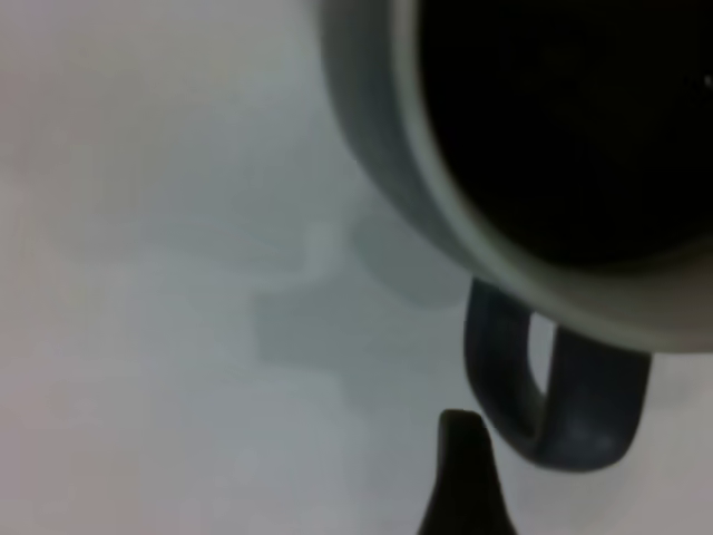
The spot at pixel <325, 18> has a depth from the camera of 17.0 cm.
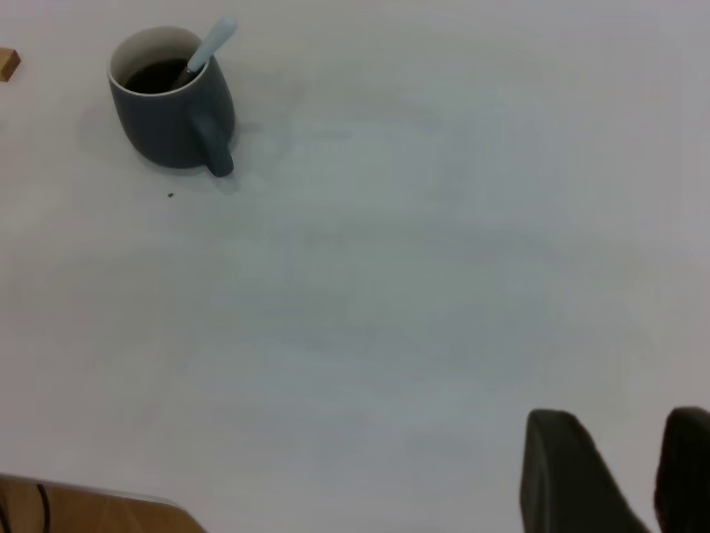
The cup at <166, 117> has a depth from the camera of 52.6 cm.
